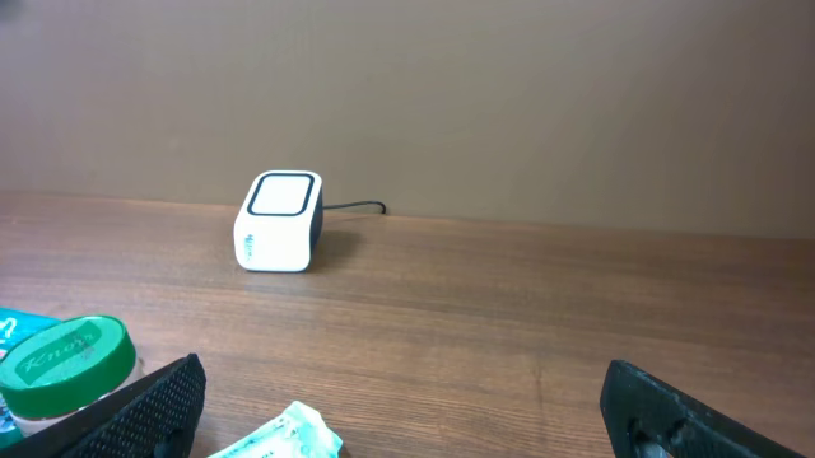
Scanning the image column by column from right to left, which do you reach first, the white barcode scanner or the green lid?
The white barcode scanner.

Turn the picture a quarter turn counterclockwise: would the green lid be above or below the white barcode scanner?
Below.

Scanning the photo bottom row first and moving up, which gets encountered earlier, the green lid or the white barcode scanner?
The green lid.

Suppose you list the objects from nearest to farthest relative to the camera. Is the green lid listed later than the white barcode scanner?
No.

